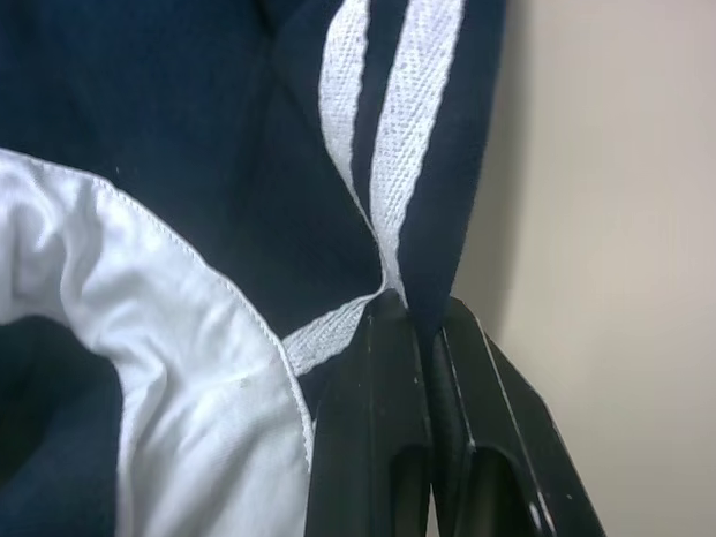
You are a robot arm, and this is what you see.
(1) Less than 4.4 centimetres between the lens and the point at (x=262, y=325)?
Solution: No
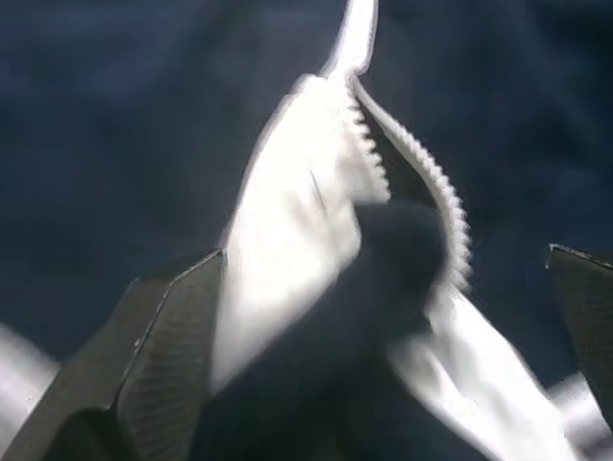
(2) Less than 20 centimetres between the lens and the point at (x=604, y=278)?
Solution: Yes
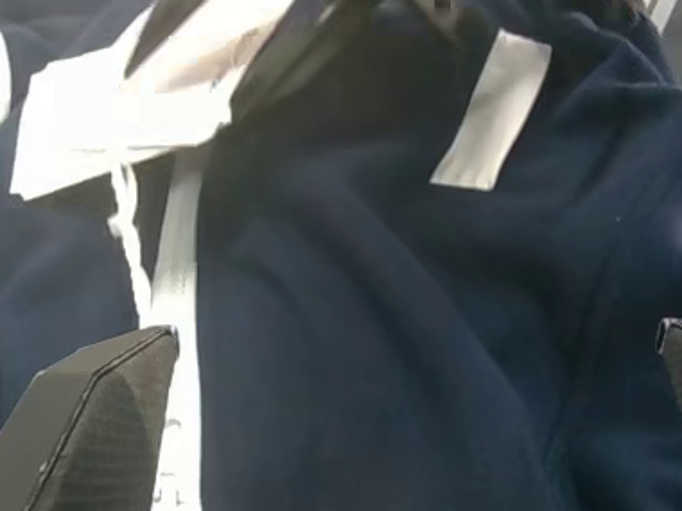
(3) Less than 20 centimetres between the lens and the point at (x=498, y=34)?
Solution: No
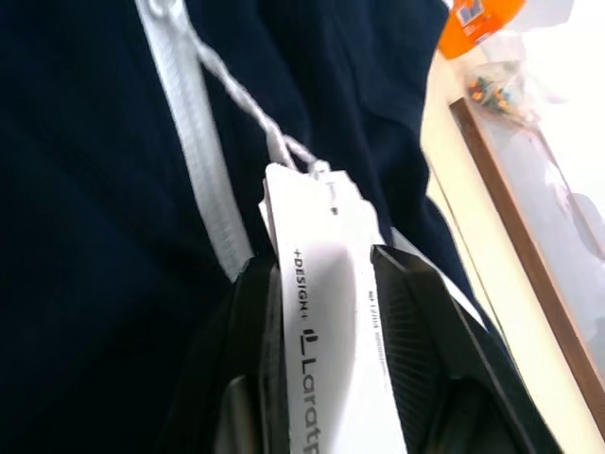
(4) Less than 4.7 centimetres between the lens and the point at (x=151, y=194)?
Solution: No
